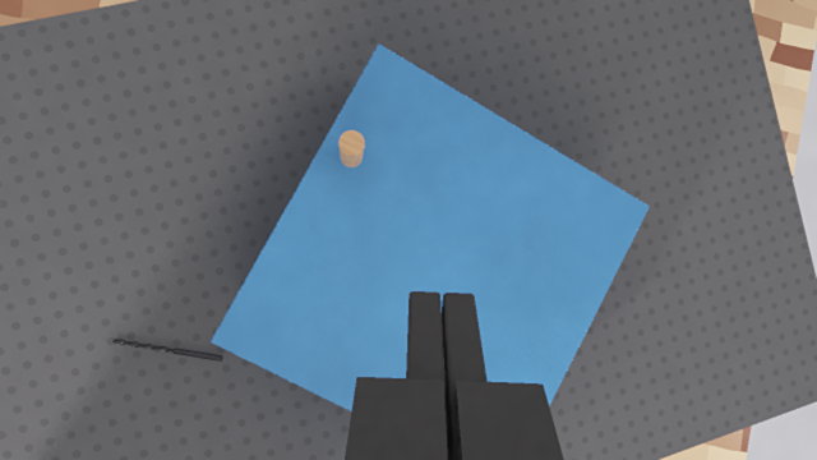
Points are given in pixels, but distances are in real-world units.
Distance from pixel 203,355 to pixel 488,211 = 17.8 centimetres
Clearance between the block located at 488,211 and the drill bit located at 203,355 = 2.5 centimetres
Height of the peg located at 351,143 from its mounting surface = 3.1 centimetres
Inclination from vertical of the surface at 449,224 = 90 degrees
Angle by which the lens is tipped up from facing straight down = 8 degrees
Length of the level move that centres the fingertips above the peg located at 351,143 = 6.2 centimetres
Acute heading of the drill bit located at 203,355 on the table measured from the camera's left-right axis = 12 degrees
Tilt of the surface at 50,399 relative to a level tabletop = 0 degrees
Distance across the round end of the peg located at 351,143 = 1.0 centimetres
